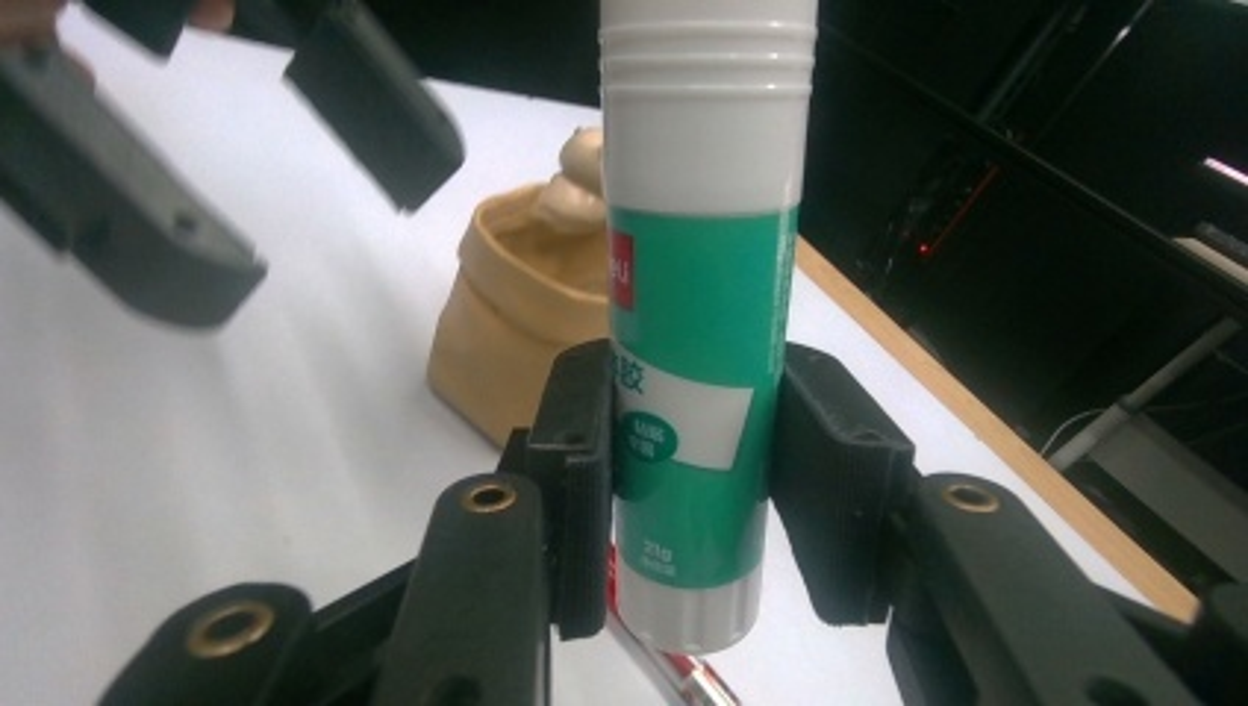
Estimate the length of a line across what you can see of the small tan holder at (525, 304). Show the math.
Actual size ≈ 7.6 cm
Edge pixels: (441, 395), (568, 237)
Apparent size = sqrt((568 - 441)^2 + (395 - 237)^2) = 203 px
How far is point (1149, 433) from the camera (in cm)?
136.8
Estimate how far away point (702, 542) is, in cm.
9.3
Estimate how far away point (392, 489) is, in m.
0.205
